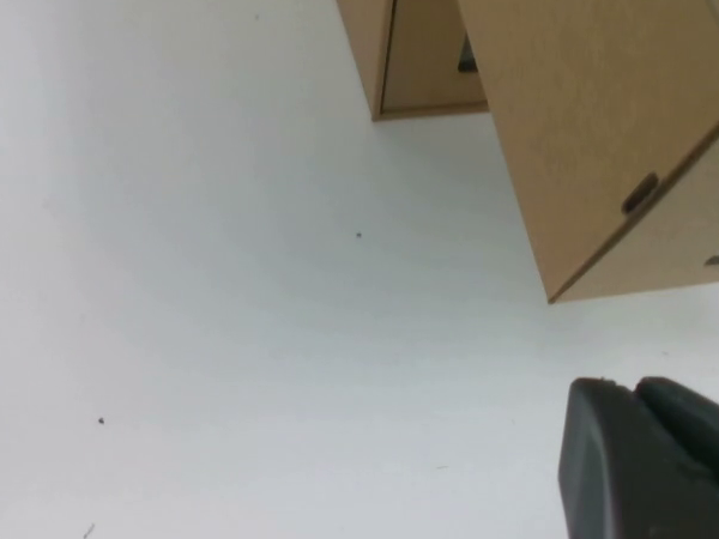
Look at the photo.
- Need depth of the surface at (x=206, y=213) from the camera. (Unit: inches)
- The camera is 17.2 inches from the surface at (x=206, y=213).
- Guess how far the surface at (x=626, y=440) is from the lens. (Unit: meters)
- The camera is 0.096 meters from the surface at (x=626, y=440).
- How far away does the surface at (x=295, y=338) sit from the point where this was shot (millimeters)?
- 388 millimeters or so.
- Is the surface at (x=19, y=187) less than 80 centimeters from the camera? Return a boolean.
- true
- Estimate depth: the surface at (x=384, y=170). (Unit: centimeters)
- Around 46.5 centimeters.
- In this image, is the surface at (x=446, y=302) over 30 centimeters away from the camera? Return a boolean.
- true
